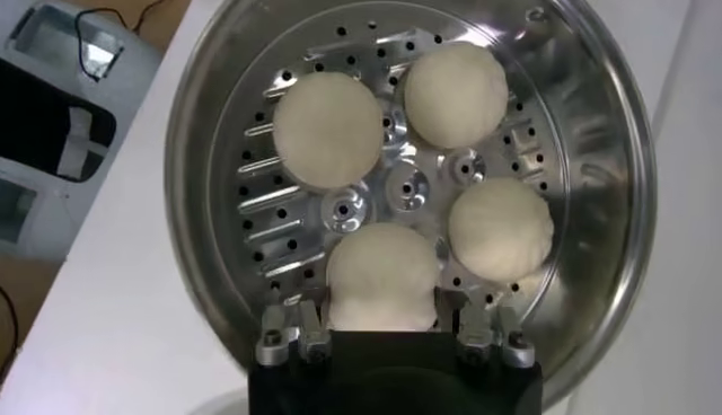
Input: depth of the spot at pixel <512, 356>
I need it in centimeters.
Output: Roughly 14.4 centimeters.
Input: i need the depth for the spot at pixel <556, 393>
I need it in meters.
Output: Roughly 0.219 meters.
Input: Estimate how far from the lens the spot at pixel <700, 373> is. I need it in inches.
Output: Roughly 16.9 inches.
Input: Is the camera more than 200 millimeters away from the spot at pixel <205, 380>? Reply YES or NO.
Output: YES.
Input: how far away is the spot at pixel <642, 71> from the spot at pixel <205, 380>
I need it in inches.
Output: Roughly 26.7 inches.
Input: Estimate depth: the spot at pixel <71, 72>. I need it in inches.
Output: Roughly 33.0 inches.
